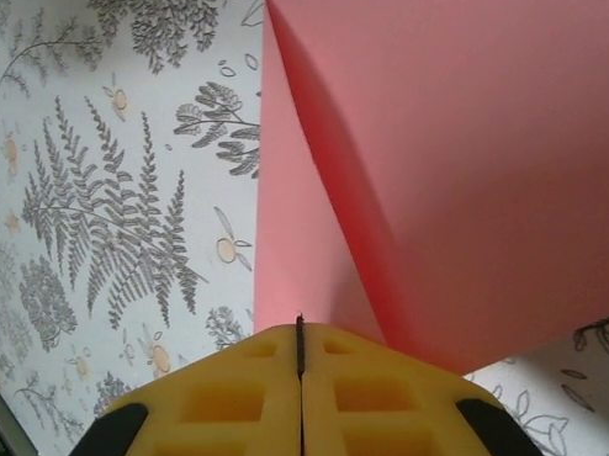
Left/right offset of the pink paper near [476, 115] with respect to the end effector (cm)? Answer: right 3
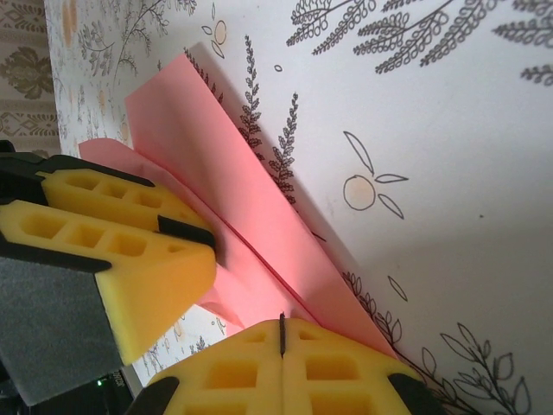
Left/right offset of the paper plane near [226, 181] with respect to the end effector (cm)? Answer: left 2
